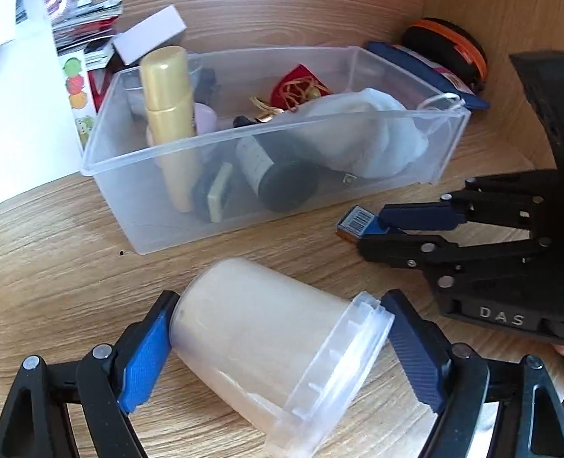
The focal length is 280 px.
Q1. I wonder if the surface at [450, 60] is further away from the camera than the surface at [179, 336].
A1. yes

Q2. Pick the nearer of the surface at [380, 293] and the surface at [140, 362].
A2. the surface at [140, 362]

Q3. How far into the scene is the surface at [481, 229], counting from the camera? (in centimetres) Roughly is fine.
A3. approximately 20cm

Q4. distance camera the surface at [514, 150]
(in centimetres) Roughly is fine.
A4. approximately 31cm

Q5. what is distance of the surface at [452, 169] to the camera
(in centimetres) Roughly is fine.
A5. approximately 25cm

